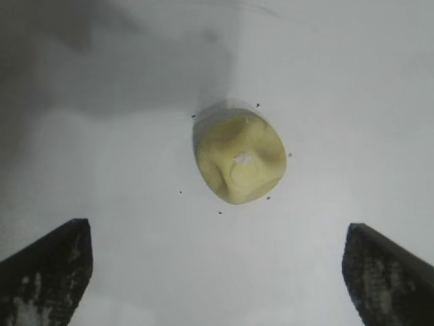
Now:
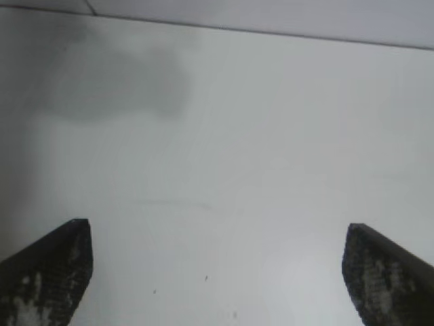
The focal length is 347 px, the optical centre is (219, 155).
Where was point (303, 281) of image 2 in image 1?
[369, 118]
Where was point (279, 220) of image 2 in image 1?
[348, 38]
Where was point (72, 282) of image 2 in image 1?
on the gripper
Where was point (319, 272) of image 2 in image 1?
[391, 109]
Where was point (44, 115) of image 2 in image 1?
out of view
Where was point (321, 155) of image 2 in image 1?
out of view
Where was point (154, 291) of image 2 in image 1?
[184, 120]
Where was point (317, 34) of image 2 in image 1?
out of view
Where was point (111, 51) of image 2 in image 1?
out of view
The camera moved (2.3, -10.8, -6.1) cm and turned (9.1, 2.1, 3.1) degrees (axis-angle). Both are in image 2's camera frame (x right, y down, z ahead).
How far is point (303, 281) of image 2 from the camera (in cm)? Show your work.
Match in image 1: (369, 118)
Lens distortion: small
Without the rotation = (369, 118) rotated by (-9.1, -2.1, -3.1) degrees = (353, 166)
Shift in y = 166 − 281 = -115 px
Pixels from centre = 166 − 155 = 11 px
Depth = (focal length × move down − pixels from centre × move ahead) / shift = (347 × (-10.8) − 11 × (-6.1)) / (-115) = (-3747.6 − (-67.1)) / (-115) = -3680.5 / (-115) = 32.0 cm
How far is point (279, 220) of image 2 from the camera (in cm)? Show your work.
Match in image 1: (348, 38)
Lens distortion: small
Without the rotation = (348, 38) rotated by (-9.1, -2.1, -3.1) degrees = (324, 92)
Shift in y = 92 − 220 = -128 px
Pixels from centre = 92 − 155 = -63 px
Depth = (focal length × move down − pixels from centre × move ahead) / shift = (347 × (-10.8) − (-63) × (-6.1)) / (-128) = (-3747.6 − 384.3) / (-128) = -4131.9 / (-128) = 32.3 cm
